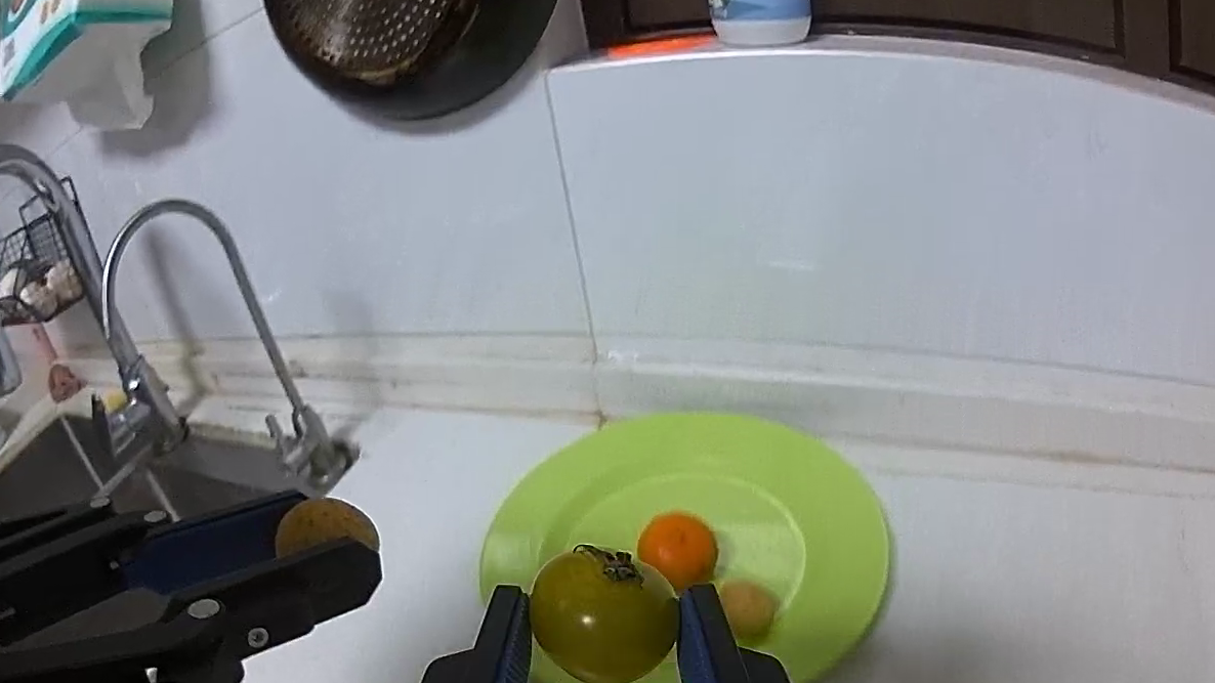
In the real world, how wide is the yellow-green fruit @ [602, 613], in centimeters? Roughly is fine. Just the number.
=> 3
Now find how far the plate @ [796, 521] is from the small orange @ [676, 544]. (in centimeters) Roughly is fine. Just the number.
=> 8
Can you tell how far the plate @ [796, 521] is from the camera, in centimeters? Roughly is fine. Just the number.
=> 34
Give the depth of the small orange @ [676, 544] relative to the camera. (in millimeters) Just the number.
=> 309
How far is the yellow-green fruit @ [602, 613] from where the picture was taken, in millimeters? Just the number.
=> 111
